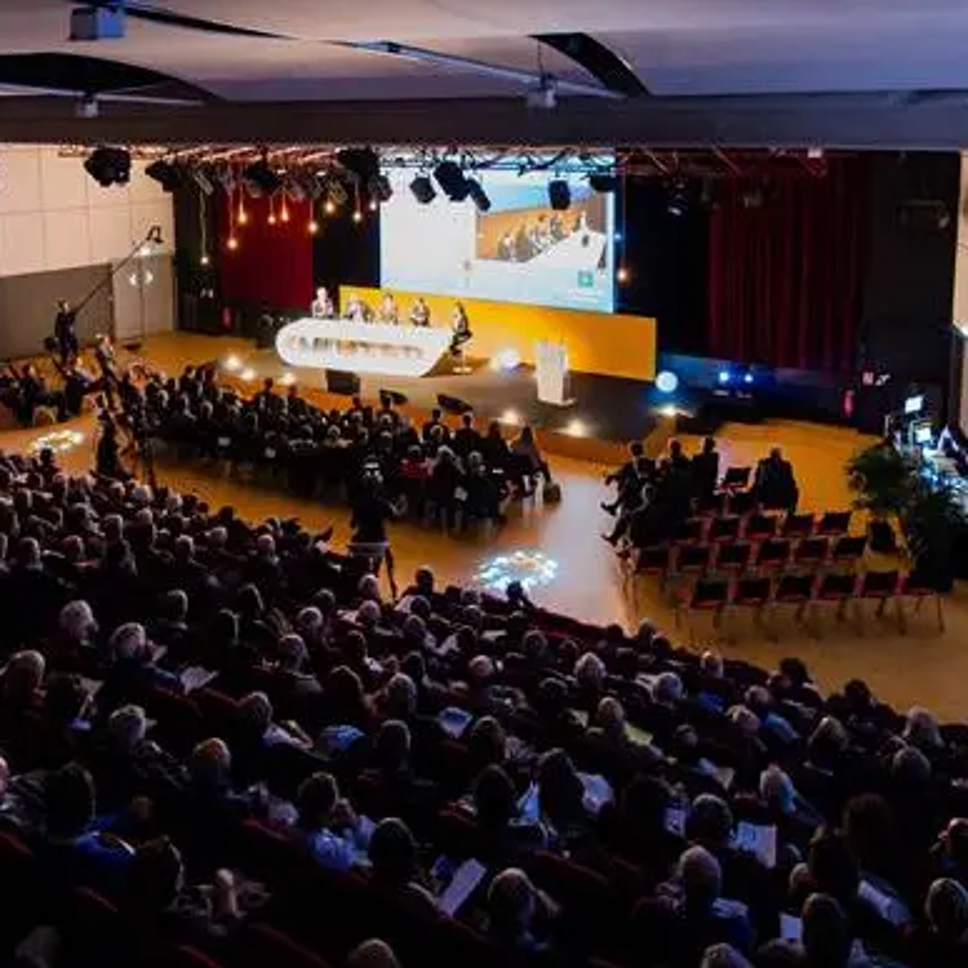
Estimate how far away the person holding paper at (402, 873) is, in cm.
500.4
